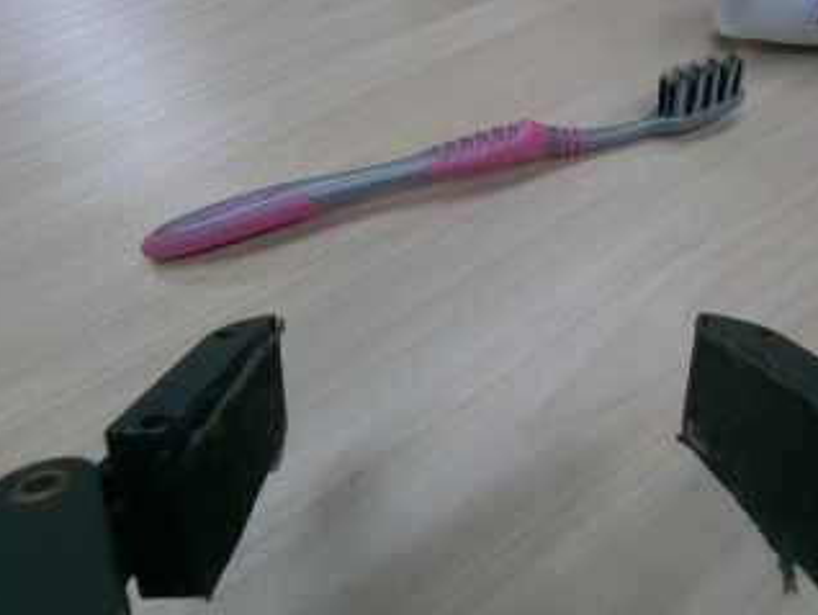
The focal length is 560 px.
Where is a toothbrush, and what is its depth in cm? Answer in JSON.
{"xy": [700, 93], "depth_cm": 17.3}
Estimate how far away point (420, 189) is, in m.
0.168
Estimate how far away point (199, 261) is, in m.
0.155
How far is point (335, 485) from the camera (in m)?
0.123
